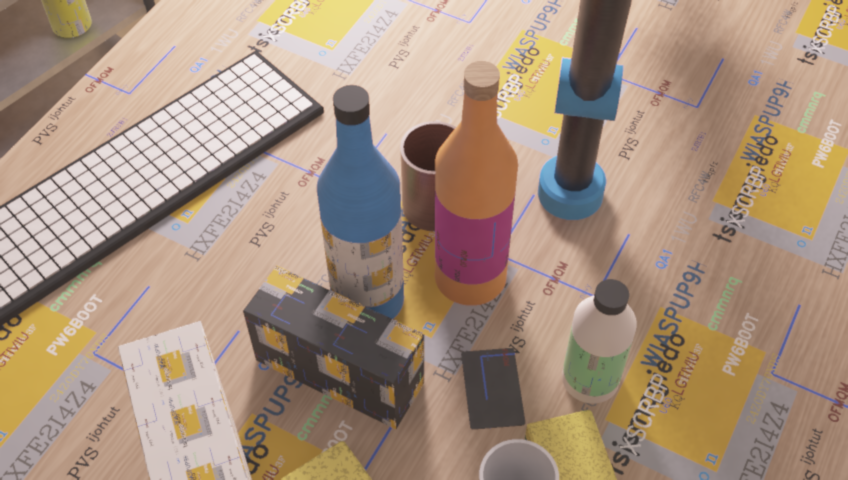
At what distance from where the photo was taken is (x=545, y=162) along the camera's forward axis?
1225mm

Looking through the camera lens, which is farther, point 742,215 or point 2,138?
point 2,138

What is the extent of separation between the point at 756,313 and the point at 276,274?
49.3cm

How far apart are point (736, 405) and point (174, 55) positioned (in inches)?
30.69

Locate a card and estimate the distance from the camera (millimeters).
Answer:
(492, 388), 1056 millimeters

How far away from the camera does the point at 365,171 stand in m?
0.92

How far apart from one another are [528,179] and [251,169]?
1.032 ft

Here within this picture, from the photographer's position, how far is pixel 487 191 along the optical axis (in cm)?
96.1

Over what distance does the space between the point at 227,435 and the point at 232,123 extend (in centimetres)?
52.0

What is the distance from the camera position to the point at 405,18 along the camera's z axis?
1.36 m

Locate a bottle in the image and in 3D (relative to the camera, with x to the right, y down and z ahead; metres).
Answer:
[361,211], at (-0.055, -0.025, 0.942)

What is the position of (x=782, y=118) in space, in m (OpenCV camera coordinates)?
(0.422, -0.143, 1.263)

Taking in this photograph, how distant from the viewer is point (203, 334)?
33.85 inches

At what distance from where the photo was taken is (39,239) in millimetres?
1143

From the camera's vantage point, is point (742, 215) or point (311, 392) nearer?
point (311, 392)

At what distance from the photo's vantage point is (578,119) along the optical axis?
1.06 m

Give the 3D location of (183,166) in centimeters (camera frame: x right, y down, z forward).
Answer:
(-26.9, -8.2, 120.1)

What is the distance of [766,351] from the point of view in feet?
3.54

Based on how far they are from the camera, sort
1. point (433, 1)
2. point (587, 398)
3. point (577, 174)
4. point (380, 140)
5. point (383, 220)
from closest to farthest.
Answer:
1. point (383, 220)
2. point (587, 398)
3. point (577, 174)
4. point (380, 140)
5. point (433, 1)
